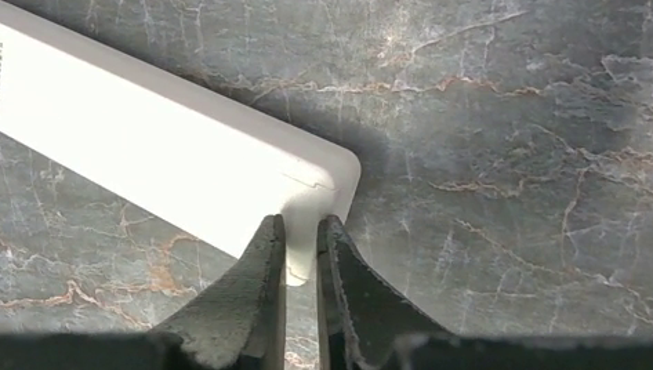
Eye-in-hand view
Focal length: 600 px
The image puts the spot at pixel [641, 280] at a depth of 14.1 centimeters.
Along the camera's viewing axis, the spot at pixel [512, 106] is 14.1 centimeters out.
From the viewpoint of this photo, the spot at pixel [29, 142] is 18.2 centimeters away.
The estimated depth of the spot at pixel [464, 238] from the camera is 15.6 centimeters.
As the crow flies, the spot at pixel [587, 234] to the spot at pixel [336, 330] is 8.6 centimeters.
